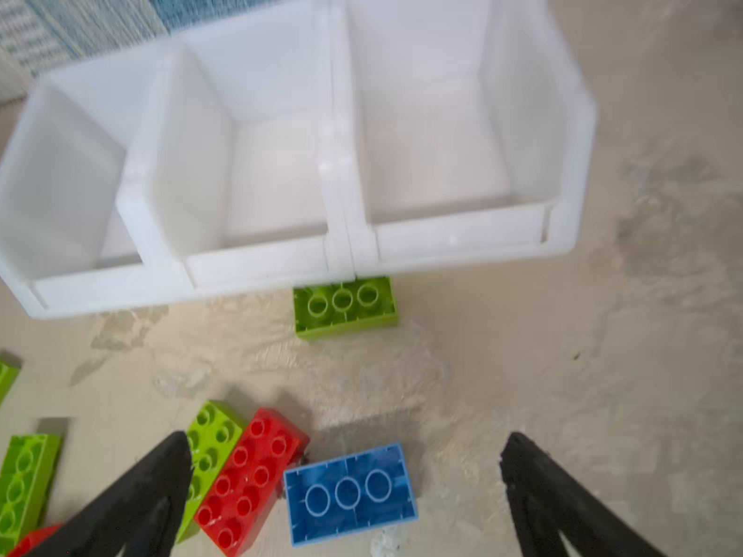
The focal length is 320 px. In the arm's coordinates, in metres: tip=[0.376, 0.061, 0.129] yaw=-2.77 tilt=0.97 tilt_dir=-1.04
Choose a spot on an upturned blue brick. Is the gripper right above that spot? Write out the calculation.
Upturned blue brick: pixel (350, 492)
Spot straight below the gripper: (380, 458)
Error right in the image ≈ -0.017 m
Error up in the image ≈ -0.015 m
Image right, in the arm's axes = (cos(yaw), sin(yaw)) = (cos(-2.77), sin(-2.77)) = (-0.932, -0.363)
Image up, in the arm's axes = (-sin(yaw), cos(yaw)) = (0.363, -0.932)
Move = error right × image right + error up × image up = -0.017 × (-0.932, -0.363) + (-0.015) × (0.363, -0.932) = (0.010, 0.020) m
Target = tip + move = (0.376, 0.061) + (0.010, 0.020) = (0.386, 0.081) m
Distance to move = √(0.010² + 0.020²) = 0.022 m
Lined up (within 0.02 m)? 0.022 ≥ 0.02, so no
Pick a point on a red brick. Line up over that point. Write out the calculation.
Red brick: pixel (250, 478)
Spot straight below the gripper: (380, 458)
Error right in the image ≈ -0.072 m
Error up in the image ≈ -0.009 m
Image right, in the arm's axes = (cos(yaw), sin(yaw)) = (cos(-2.77), sin(-2.77)) = (-0.932, -0.363)
Image up, in the arm's axes = (-sin(yaw), cos(yaw)) = (0.363, -0.932)
Move = error right × image right + error up × image up = -0.072 × (-0.932, -0.363) + (-0.009) × (0.363, -0.932) = (0.064, 0.035) m
Target = tip + move = (0.376, 0.061) + (0.064, 0.035) = (0.440, 0.096) m
Distance to move = √(0.064² + 0.035²) = 0.073 m
Lined up before the move (within 0.02 m)? 0.073 ≥ 0.02, so no
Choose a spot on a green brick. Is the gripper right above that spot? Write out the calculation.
Green brick: pixel (214, 454)
Spot straight below the gripper: (380, 458)
Error right in the image ≈ -0.095 m
Error up in the image ≈ 0.003 m
Image right, in the arm's axes = (cos(yaw), sin(yaw)) = (cos(-2.77), sin(-2.77)) = (-0.932, -0.363)
Image up, in the arm's axes = (-sin(yaw), cos(yaw)) = (0.363, -0.932)
Move = error right × image right + error up × image up = -0.095 × (-0.932, -0.363) + 0.003 × (0.363, -0.932) = (0.090, 0.032) m
Target = tip + move = (0.376, 0.061) + (0.090, 0.032) = (0.466, 0.093) m
Distance to move = √(0.090² + 0.032²) = 0.096 m
Lined up (within 0.02 m)? 0.096 ≥ 0.02, so no
